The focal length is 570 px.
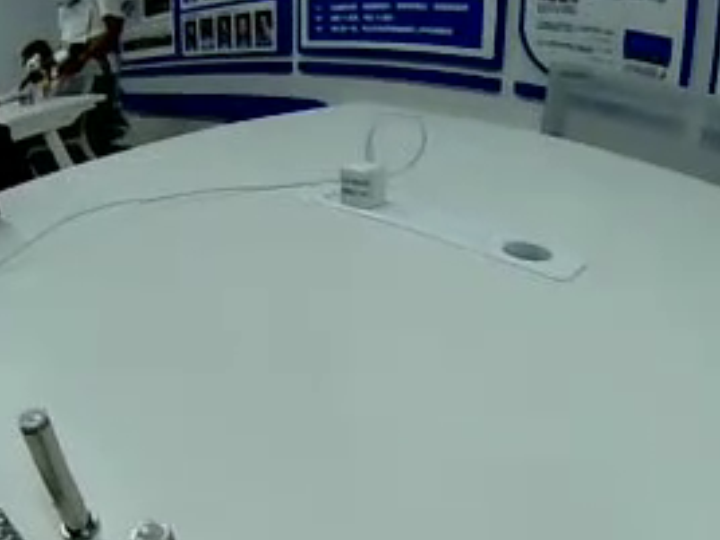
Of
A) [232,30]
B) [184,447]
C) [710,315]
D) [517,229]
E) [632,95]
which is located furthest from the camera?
[232,30]

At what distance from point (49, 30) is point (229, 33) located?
6.651 feet

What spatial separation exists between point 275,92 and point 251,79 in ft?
0.73

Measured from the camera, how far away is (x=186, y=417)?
257mm

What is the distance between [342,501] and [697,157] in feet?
3.21

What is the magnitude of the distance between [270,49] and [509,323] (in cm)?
305.6

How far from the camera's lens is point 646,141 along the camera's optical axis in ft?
3.08

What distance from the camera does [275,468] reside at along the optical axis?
0.23 m

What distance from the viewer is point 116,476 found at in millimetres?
219

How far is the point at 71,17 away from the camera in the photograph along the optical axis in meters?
2.37

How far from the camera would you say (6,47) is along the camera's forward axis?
3.73m

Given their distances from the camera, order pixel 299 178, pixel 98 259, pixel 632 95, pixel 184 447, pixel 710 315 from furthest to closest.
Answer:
pixel 632 95 → pixel 299 178 → pixel 98 259 → pixel 710 315 → pixel 184 447

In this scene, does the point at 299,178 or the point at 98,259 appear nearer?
the point at 98,259

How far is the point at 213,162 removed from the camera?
0.74 meters

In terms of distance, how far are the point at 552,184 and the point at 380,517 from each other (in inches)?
21.80

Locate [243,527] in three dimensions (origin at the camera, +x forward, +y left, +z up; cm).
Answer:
(19.6, 4.5, -9.6)

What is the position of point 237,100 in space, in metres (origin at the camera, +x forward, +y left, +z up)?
(3.385, 0.746, 1.080)

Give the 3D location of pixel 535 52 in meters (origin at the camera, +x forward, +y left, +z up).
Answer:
(2.070, -0.678, 0.893)

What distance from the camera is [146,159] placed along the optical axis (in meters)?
0.79

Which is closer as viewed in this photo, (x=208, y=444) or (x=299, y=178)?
(x=208, y=444)

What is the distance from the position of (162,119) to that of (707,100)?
12.748 feet

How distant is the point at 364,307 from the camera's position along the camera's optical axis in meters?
0.36

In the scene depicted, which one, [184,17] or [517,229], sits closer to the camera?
[517,229]
